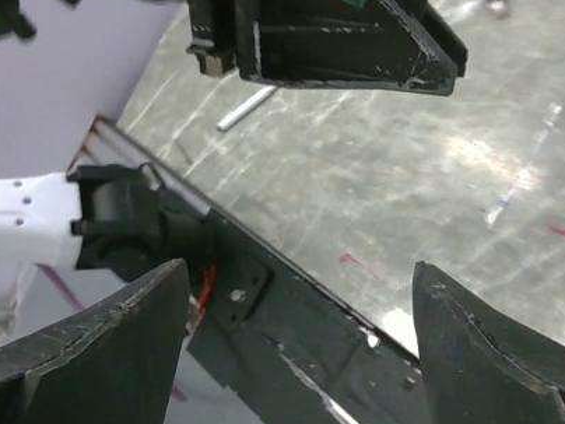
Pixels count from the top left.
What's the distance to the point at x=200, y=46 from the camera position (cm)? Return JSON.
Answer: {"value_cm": 21.8}
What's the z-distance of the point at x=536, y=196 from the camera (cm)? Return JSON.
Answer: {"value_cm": 37.7}
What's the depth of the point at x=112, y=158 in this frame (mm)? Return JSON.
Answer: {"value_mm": 713}
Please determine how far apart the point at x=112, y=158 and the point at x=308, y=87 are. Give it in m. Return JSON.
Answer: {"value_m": 0.535}
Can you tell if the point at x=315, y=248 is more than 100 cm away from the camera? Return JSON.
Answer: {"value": false}
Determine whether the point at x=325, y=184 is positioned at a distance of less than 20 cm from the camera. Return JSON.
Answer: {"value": false}
